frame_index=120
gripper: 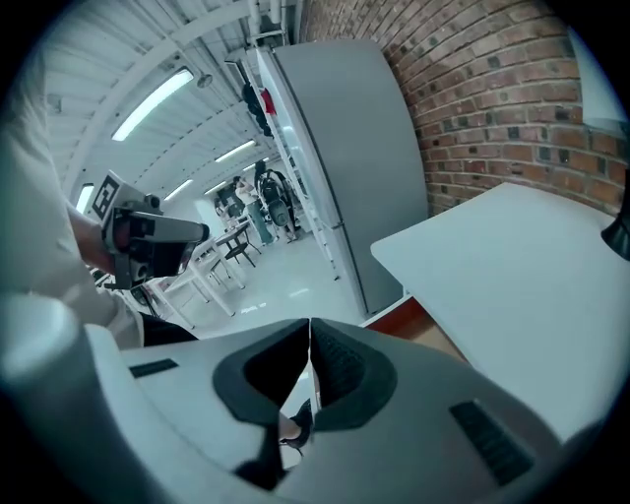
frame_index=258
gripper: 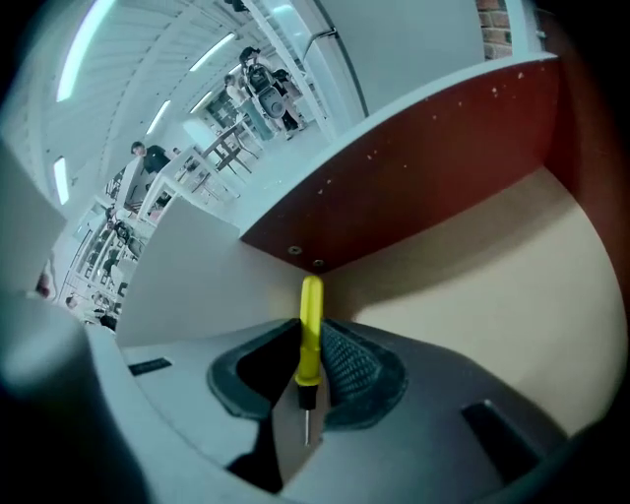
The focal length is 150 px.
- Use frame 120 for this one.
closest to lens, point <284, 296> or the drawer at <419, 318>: the drawer at <419, 318>
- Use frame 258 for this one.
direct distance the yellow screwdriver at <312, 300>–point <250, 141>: 366.9 cm
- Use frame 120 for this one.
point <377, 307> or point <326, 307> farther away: point <326, 307>
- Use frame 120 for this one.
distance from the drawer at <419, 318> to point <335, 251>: 55.2 cm
